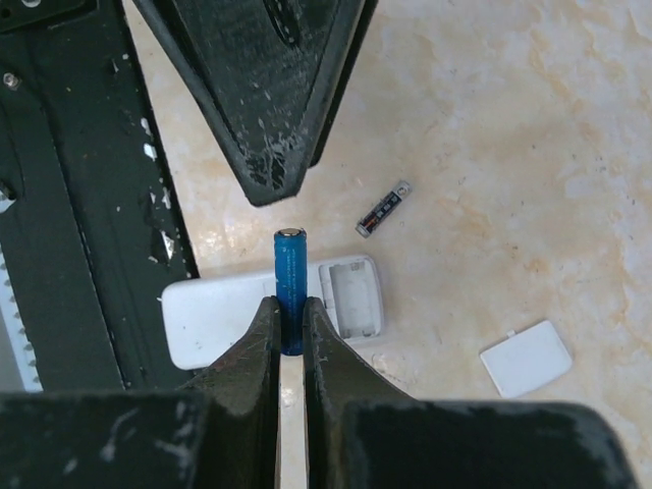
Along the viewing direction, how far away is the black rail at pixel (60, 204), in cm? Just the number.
27
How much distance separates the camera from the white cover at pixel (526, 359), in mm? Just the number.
279
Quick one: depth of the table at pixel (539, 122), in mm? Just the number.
281
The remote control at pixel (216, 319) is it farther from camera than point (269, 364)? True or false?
True.
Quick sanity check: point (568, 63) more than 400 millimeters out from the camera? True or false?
False.
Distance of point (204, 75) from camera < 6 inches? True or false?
True.
